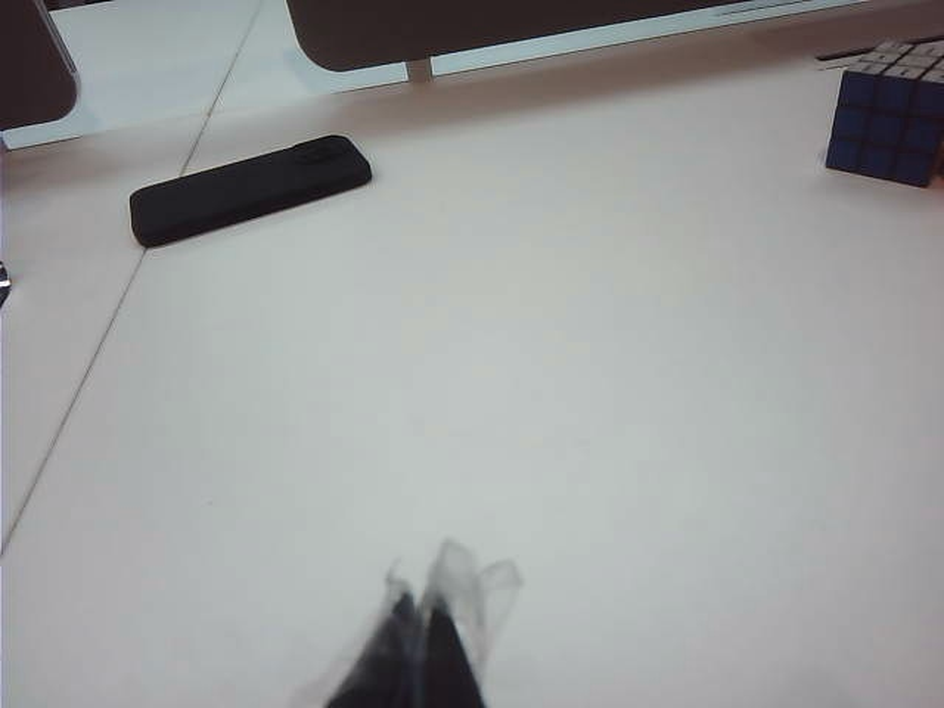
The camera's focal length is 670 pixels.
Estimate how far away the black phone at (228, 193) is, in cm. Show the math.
True size ≈ 16.0 cm
Edges: (132, 222), (361, 155)
Size in pixels = √((361 - 132)² + (222 - 155)²) = 239 px
Distance from the camera = focal length × true size / size in pixels = 670 × 16.0 / 239 = 44.9 cm
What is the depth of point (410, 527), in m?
0.24
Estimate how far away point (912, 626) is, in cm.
19.5
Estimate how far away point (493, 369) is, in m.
0.30
